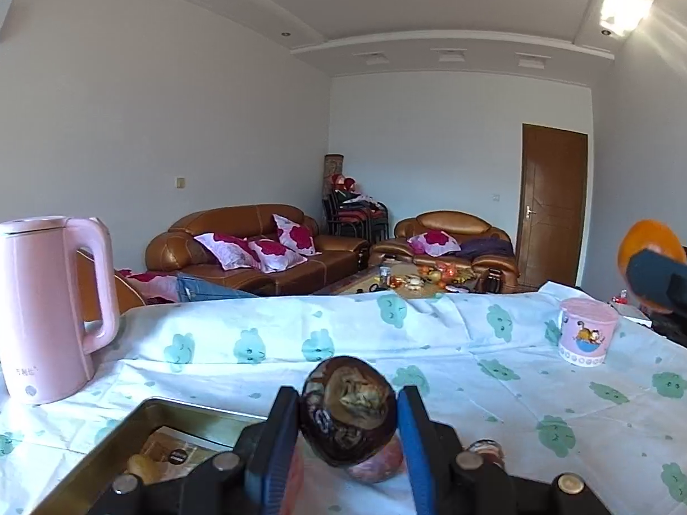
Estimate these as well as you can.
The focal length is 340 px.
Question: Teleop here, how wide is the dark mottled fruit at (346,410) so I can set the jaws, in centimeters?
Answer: 3.7 cm

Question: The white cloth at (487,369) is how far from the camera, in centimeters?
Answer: The camera is 43.9 cm from the white cloth at (487,369).

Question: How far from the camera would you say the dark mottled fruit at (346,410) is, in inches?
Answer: Around 4.3 in.

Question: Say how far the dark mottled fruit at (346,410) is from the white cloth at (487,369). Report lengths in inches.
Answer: Around 15.1 in, point to point.

